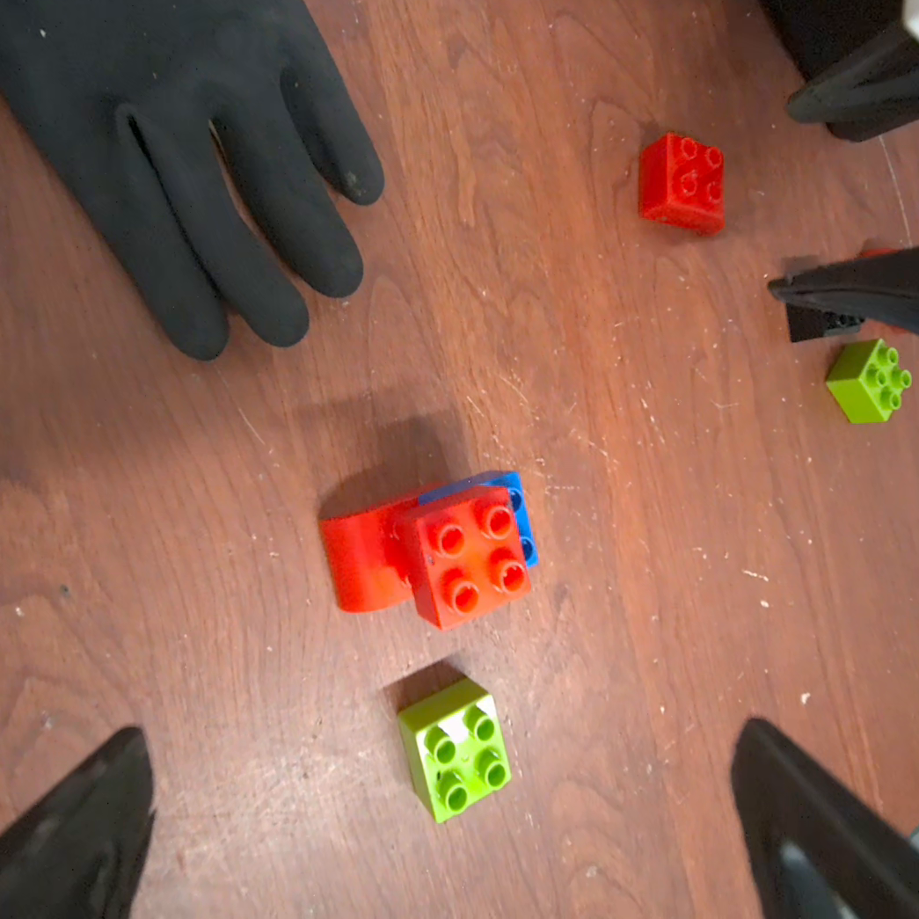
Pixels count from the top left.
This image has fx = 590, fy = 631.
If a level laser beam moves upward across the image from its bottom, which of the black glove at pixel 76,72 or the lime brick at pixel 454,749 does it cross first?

the lime brick

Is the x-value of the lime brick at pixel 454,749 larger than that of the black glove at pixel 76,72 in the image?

yes

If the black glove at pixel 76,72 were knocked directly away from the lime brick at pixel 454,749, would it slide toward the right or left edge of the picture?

left

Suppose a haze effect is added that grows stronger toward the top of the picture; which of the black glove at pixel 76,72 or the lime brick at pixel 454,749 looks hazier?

the black glove

